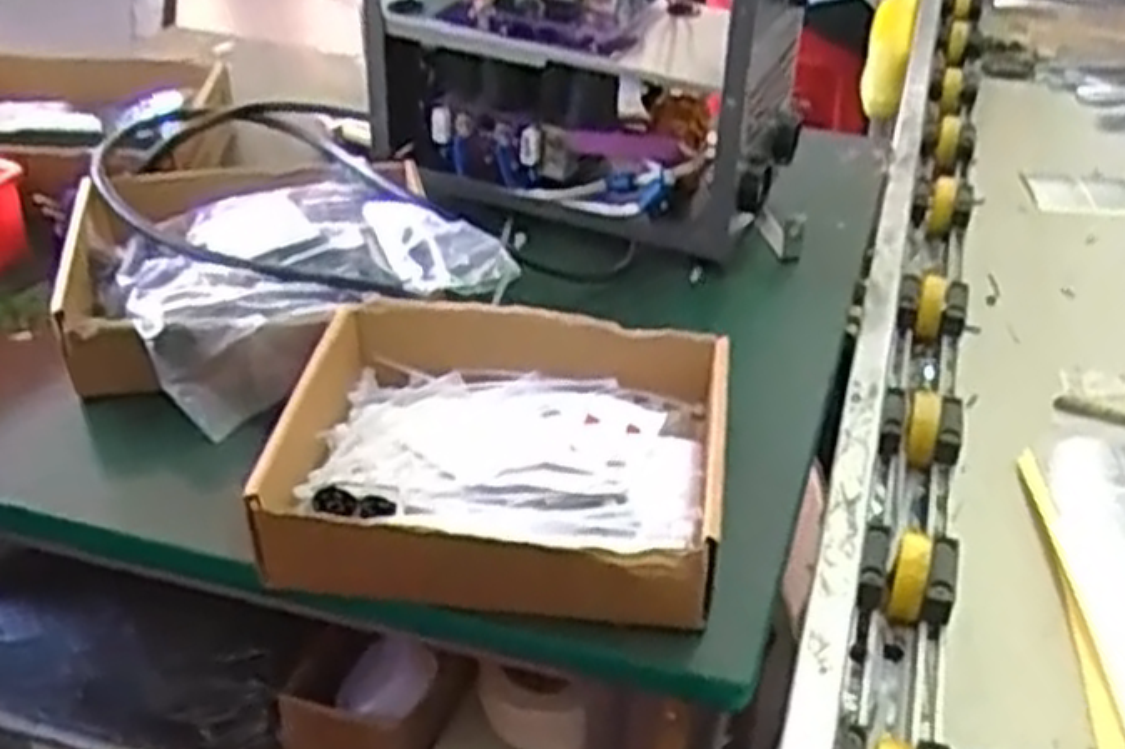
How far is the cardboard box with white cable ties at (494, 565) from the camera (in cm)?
60.3
